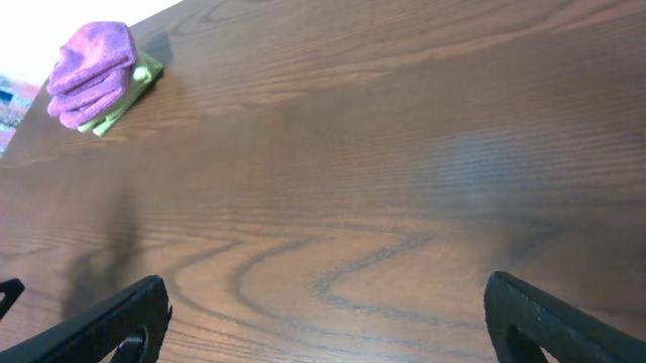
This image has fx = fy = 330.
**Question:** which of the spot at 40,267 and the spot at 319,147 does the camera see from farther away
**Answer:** spot at 40,267

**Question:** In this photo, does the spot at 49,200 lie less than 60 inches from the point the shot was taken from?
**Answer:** Yep.

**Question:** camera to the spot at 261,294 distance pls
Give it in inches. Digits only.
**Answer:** 12.0

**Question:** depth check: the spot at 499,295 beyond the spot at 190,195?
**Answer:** Nope.

